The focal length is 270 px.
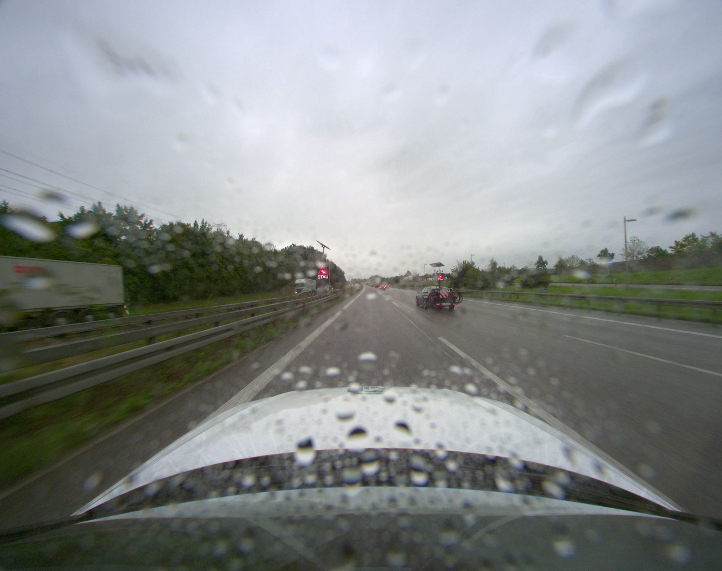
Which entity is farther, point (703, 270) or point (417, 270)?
point (417, 270)

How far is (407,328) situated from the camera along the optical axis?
9743 mm

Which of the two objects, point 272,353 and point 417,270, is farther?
point 417,270

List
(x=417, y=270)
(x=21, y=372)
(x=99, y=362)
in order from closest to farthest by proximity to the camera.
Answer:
(x=21, y=372) < (x=99, y=362) < (x=417, y=270)

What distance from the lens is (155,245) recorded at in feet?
120

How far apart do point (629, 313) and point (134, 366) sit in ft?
60.9

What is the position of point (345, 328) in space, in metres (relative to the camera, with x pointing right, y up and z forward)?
(-0.76, -1.61, 9.83)

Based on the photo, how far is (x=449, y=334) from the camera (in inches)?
328

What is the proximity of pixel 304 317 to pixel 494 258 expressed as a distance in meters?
41.4

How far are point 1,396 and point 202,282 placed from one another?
47.2 meters

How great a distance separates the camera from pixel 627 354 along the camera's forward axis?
5670 mm

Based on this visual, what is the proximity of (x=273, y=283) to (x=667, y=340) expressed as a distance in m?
76.8

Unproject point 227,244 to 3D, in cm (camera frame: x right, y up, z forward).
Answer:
(-2844, 792, 5527)

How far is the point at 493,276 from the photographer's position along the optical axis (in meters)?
43.4

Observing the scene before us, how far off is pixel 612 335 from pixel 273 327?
10.0m

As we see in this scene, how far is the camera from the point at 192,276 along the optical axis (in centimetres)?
4047

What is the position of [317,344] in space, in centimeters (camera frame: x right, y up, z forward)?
(-132, -161, 732)

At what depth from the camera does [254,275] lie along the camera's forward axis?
208ft

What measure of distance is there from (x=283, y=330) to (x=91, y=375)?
5.84 metres

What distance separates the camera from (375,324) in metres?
10.7

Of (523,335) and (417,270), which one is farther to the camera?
(417,270)

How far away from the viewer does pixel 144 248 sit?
34001 millimetres

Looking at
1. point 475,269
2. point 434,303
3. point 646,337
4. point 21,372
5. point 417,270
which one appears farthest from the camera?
point 417,270
